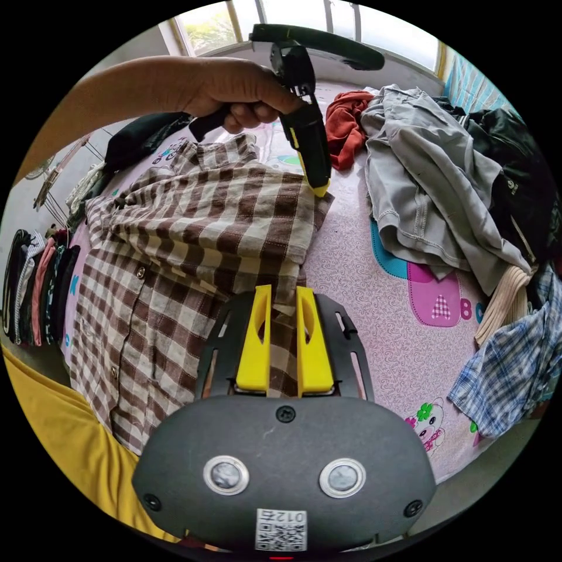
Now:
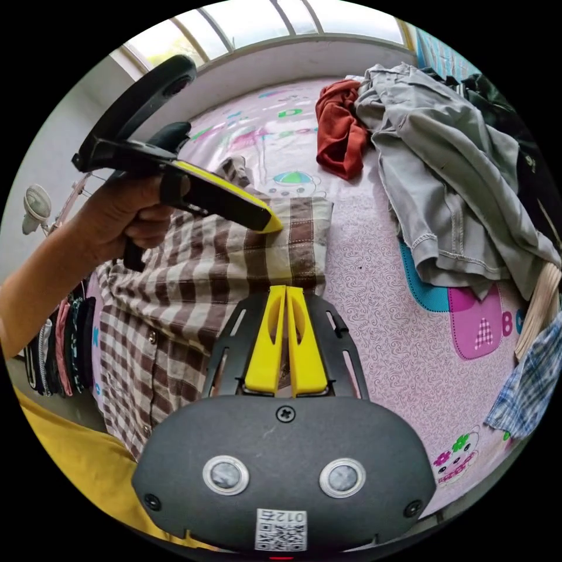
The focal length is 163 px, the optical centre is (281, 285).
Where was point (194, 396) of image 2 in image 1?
[172, 327]
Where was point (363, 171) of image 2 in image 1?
[353, 167]
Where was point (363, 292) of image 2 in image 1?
[336, 249]
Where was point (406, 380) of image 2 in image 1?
[368, 326]
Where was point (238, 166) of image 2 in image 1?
[250, 142]
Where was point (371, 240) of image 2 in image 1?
[348, 215]
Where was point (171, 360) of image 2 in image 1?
[157, 292]
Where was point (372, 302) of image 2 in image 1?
[342, 258]
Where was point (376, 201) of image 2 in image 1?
[358, 190]
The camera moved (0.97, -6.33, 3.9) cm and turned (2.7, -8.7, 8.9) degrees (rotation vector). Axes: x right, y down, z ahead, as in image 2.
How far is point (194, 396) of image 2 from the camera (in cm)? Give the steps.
Same point in image 1: (172, 327)
Lens distortion: too large to triangulate
Estimated depth ≈ 17.9 cm
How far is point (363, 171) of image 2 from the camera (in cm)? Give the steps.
Same point in image 1: (353, 167)
Lens distortion: too large to triangulate
Estimated depth ≈ 22.0 cm
